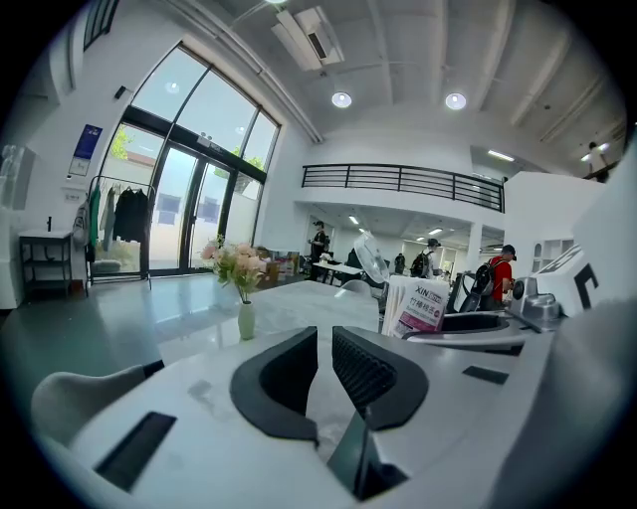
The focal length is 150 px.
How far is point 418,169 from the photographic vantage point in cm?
331.7

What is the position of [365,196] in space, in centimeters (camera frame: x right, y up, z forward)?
(116.4, 154.2, 377.4)

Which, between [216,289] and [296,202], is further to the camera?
[296,202]

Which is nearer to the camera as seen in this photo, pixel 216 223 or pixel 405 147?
pixel 216 223

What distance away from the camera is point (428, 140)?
3.142 metres

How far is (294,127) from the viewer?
381.3 centimetres

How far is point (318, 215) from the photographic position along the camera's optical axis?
6104 millimetres

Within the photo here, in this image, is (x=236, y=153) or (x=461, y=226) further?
(x=461, y=226)

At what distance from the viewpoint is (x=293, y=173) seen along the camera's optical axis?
4.312 m

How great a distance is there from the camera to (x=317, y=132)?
13.575ft

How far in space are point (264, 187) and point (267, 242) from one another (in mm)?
1502

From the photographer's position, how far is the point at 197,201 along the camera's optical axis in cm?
232.2

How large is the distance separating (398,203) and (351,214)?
6.972 feet

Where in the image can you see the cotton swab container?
(418,307)

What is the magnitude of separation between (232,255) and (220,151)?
3.442m

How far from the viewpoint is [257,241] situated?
12.337ft

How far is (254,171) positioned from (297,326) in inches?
155.84

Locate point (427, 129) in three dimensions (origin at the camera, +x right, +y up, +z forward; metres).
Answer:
(3.078, 3.646, 3.087)
